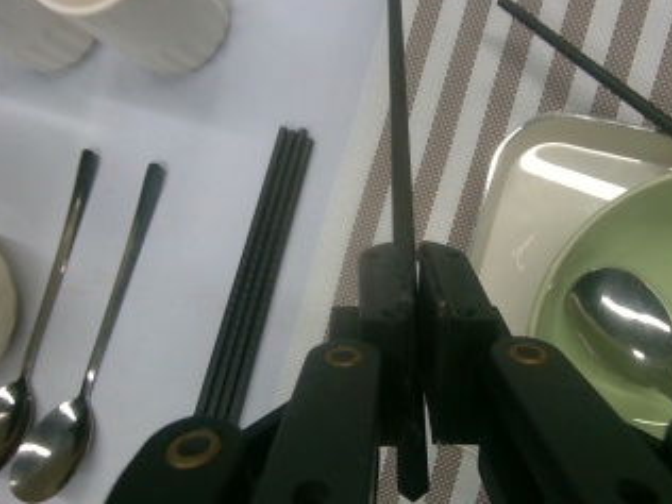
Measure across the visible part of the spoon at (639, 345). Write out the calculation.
True size ≈ 3.0 cm
Endpoints: (610, 369), (671, 320)
Size in pixels = √((671 − 610)² + (369 − 320)²) = 78 px
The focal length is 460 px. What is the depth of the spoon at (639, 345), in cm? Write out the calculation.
Distance from the camera = focal length × true size / size in pixels = 460 × 3.0 / 78 = 17.7 cm
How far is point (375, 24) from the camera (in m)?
0.226
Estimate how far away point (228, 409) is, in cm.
23.1
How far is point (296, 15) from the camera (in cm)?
23.2
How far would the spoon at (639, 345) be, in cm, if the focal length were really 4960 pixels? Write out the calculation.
Distance from the camera = focal length × true size / size in pixels = 4960 × 3.0 / 78 = 190.8 cm
